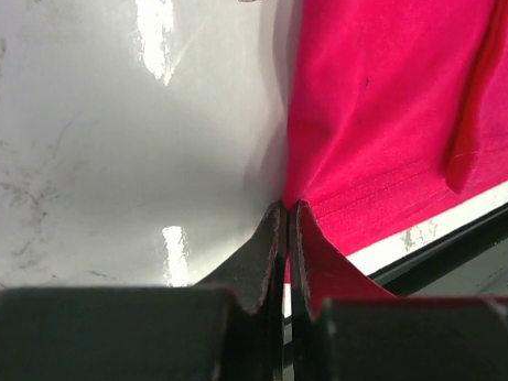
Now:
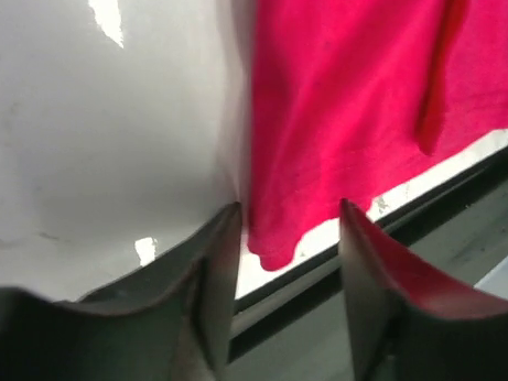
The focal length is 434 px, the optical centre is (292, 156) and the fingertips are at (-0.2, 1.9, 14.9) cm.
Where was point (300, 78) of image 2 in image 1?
[340, 116]
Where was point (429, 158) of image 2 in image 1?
[457, 194]
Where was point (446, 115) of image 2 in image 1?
[477, 152]
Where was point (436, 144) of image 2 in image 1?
[466, 181]
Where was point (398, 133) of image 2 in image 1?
[426, 168]
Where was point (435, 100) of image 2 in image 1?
[465, 139]
